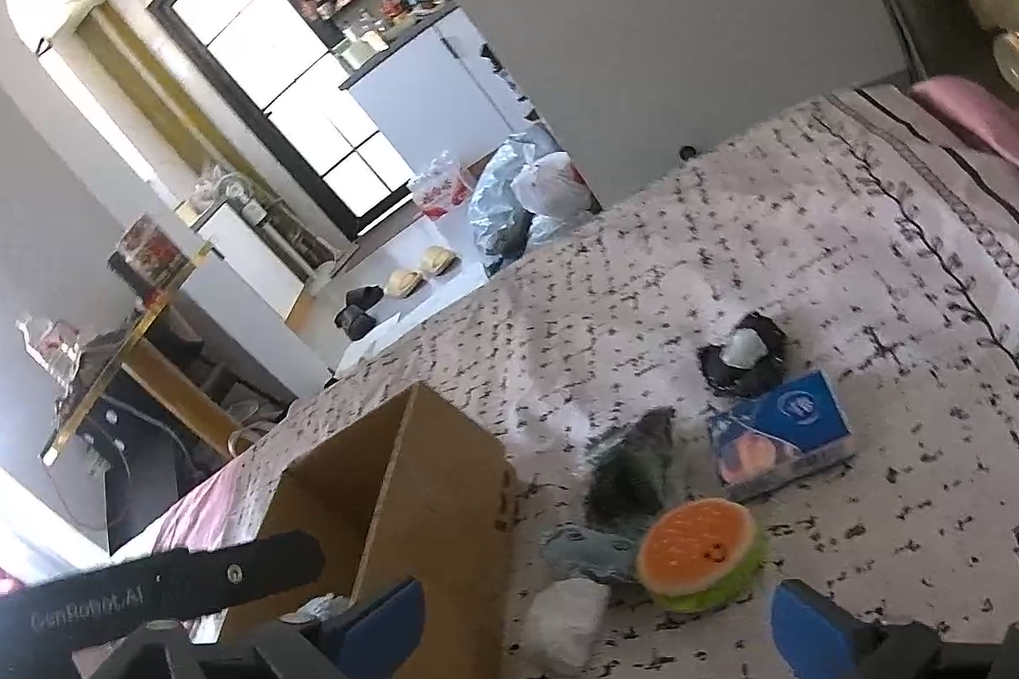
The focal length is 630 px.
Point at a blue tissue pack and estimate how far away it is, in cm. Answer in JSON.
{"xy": [783, 435], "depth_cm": 30.4}
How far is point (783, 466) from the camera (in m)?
0.299
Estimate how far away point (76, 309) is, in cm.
141.9
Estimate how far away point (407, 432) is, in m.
0.328
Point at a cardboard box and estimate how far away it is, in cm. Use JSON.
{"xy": [408, 492], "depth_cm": 30.8}
